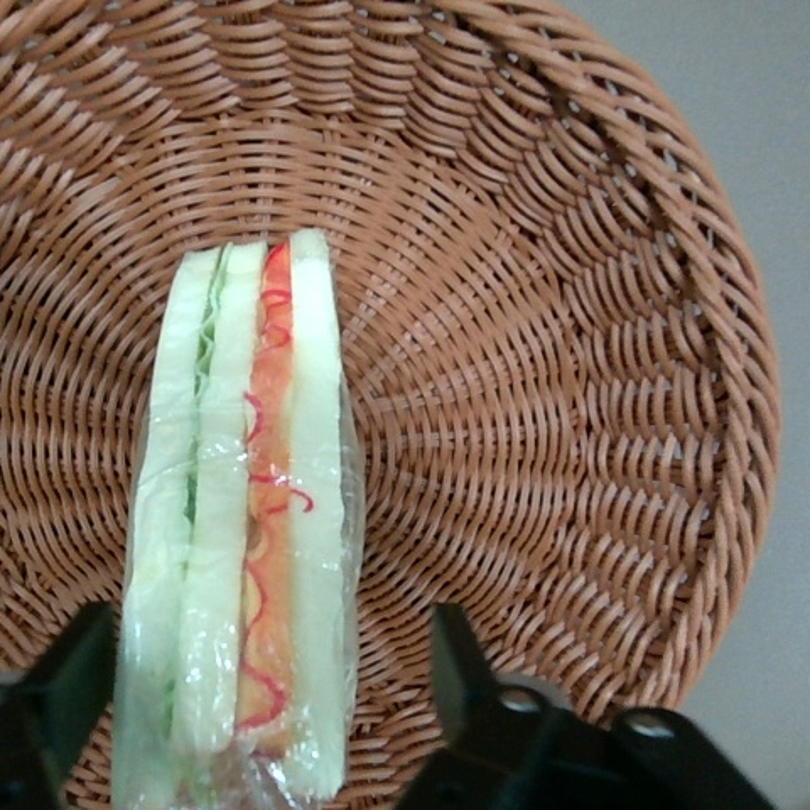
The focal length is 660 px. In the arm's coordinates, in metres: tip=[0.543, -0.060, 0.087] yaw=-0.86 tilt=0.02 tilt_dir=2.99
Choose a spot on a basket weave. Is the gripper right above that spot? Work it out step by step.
Basket weave: pixel (542, 338)
Going straight down, the gripper lands at: (278, 623)
Offset right in the image ≈ 0.084 m
Offset up in the image ≈ 0.066 m
Image right, in the arm's axes = (cos(yaw), sin(yaw)) = (cos(-0.86), sin(-0.86)) = (0.652, -0.758)
Image up, in the arm's axes = (-sin(yaw), cos(yaw)) = (0.758, 0.652)
Move = offset right * image right + offset up * image up = 0.084 * (0.652, -0.758) + 0.066 * (0.758, 0.652) = (0.105, -0.021) m
New position = tip + move = (0.543, -0.060) + (0.105, -0.021) = (0.648, -0.081) m
Distance to move = sqrt(0.105^2 + (-0.021)^2) = 0.107 m
Lined up (within 0.02 m)? 0.107 >= 0.02, so no
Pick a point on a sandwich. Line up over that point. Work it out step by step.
Sandwich: pixel (247, 473)
Going straight down, the gripper lands at: (278, 623)
Offset right in the image ≈ -0.006 m
Offset up in the image ≈ 0.041 m
Image right, in the arm's axes = (cos(yaw), sin(yaw)) = (cos(-0.86), sin(-0.86)) = (0.652, -0.758)
Image up, in the arm's axes = (-sin(yaw), cos(yaw)) = (0.758, 0.652)
Move = offset right * image right + offset up * image up = -0.006 * (0.652, -0.758) + 0.041 * (0.758, 0.652) = (0.027, 0.031) m
New position = tip + move = (0.543, -0.060) + (0.027, 0.031) = (0.570, -0.029) m
Distance to move = sqrt(0.027^2 + 0.031^2) = 0.041 m
Already lined up (within 0.02 m)? 0.041 >= 0.02, so no
